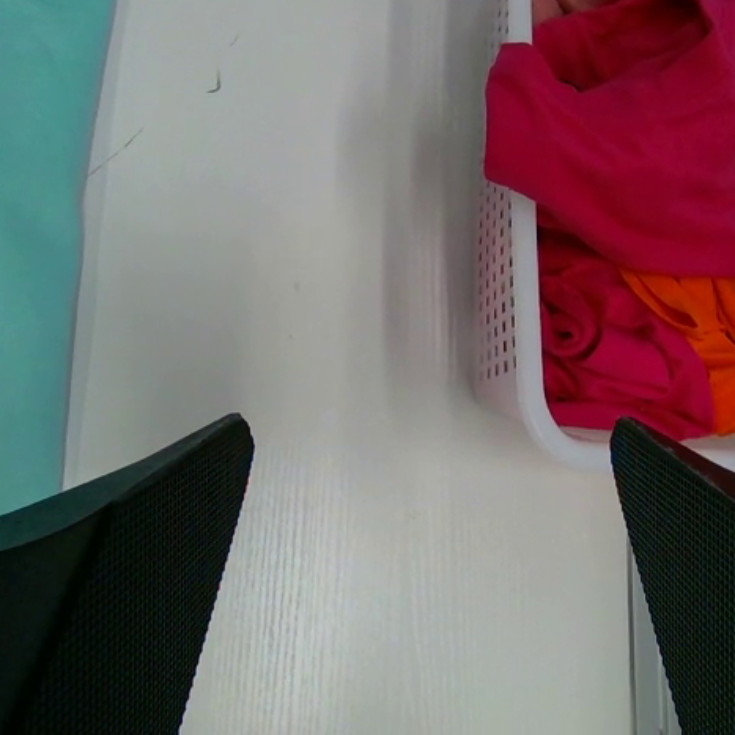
the basket at 498,317 distance from fingertips: 19 centimetres.
